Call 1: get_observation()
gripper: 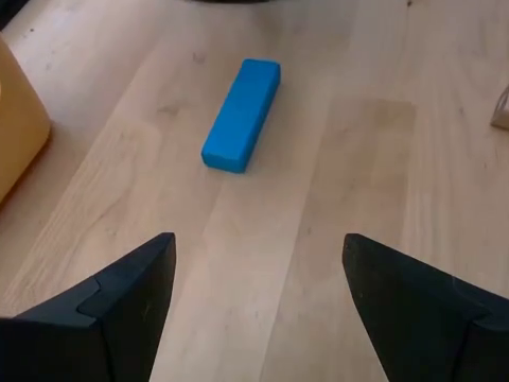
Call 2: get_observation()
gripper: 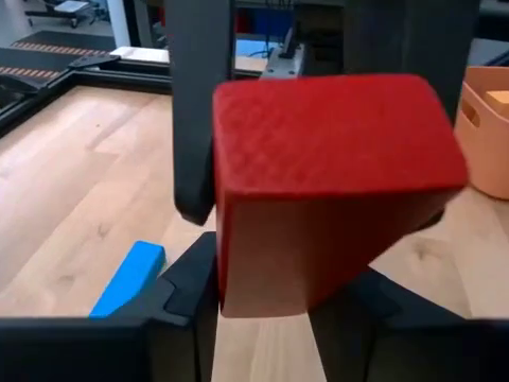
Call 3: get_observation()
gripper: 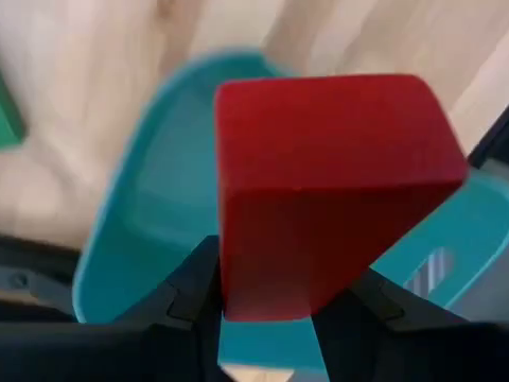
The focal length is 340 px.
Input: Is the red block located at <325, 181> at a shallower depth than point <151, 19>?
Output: Yes
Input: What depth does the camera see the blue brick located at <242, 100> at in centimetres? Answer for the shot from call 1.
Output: 20.3
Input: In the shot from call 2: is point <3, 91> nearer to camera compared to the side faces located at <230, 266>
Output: No
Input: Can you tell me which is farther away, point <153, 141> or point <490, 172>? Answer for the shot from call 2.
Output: point <153, 141>
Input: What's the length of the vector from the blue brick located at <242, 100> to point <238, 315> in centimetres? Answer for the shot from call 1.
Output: 12.0
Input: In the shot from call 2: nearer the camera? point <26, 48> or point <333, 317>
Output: point <333, 317>
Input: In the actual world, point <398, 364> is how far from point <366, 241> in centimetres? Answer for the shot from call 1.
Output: 3.2
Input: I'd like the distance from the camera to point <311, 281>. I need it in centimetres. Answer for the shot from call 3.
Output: 6.8
